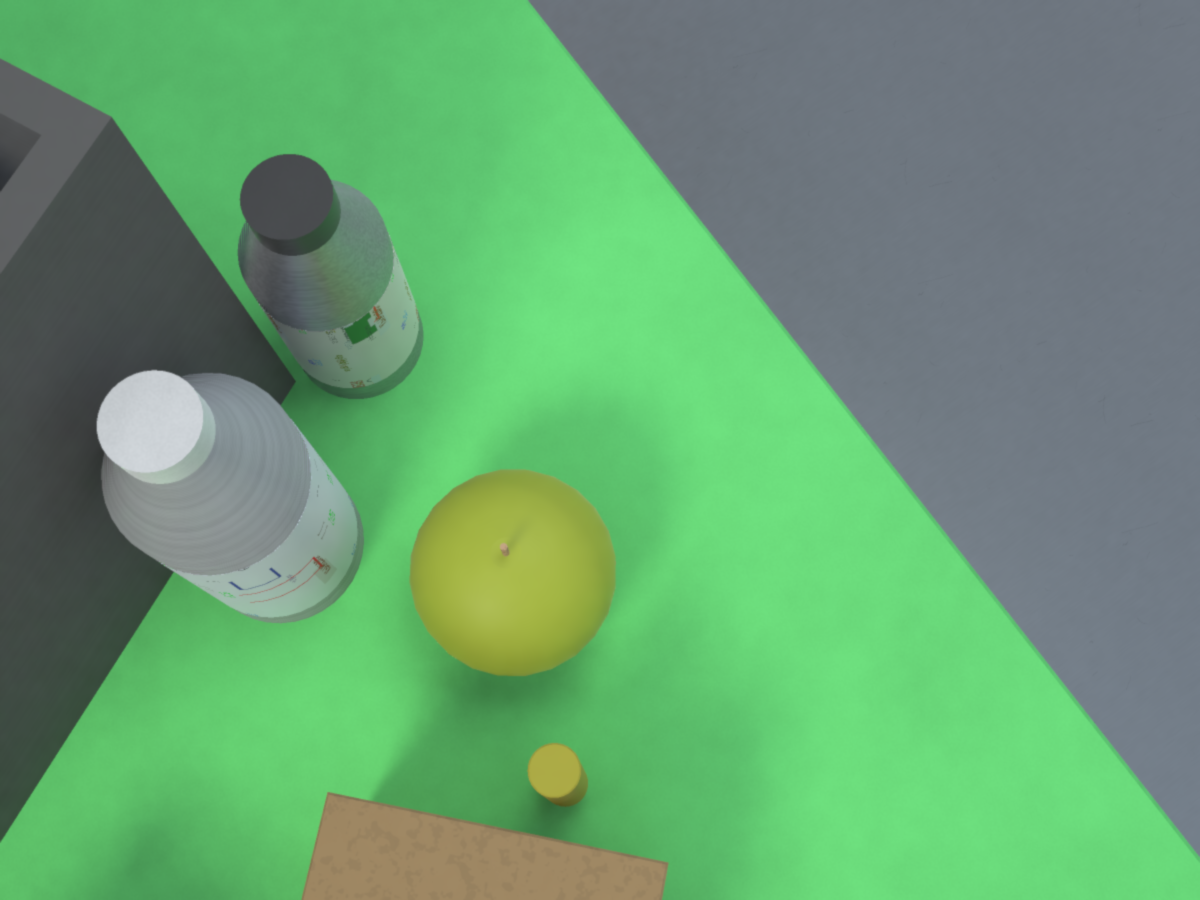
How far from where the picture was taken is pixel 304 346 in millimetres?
534

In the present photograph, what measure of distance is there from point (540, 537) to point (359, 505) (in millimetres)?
105

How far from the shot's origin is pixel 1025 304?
1448mm

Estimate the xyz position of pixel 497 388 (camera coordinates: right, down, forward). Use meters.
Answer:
(-0.041, -0.025, 0.591)

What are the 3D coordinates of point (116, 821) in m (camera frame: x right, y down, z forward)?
(-0.180, 0.139, 0.548)

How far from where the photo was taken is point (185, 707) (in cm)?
55.9

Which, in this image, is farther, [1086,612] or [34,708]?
[1086,612]

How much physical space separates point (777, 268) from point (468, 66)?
865 millimetres

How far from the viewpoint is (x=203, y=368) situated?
0.507 meters

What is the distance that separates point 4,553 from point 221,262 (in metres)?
0.199

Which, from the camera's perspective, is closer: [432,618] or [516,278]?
[432,618]

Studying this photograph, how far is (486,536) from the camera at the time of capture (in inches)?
19.87

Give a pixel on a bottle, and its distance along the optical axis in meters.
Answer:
(227,493), 0.439 meters

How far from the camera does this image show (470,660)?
51.8cm

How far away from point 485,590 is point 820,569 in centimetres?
14.2

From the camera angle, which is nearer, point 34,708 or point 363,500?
point 34,708

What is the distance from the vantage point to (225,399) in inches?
17.60

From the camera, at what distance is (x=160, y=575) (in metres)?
0.562
